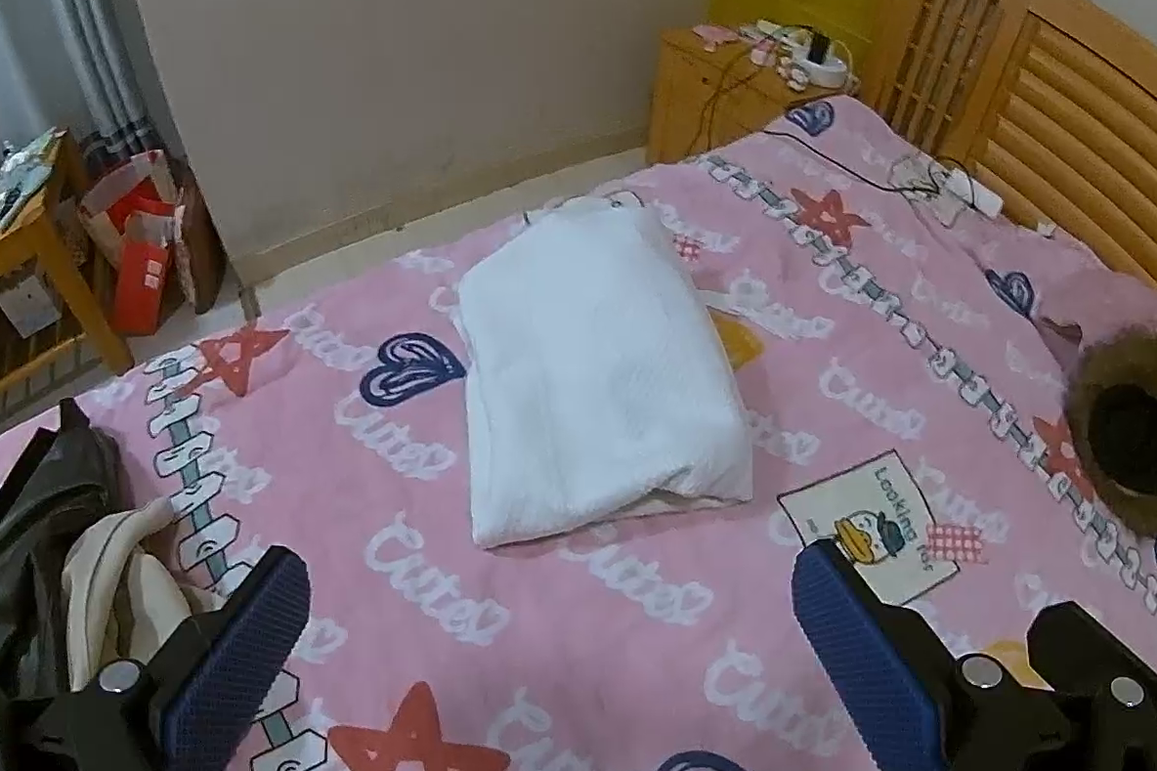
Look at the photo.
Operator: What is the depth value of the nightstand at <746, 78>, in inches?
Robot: About 47.1 inches
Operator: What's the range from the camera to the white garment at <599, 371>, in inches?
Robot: About 23.1 inches
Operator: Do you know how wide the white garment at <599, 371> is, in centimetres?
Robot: About 27.2 centimetres
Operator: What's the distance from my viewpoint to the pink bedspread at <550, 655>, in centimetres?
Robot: About 48.9 centimetres
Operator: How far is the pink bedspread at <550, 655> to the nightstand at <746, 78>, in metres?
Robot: About 1.247 metres
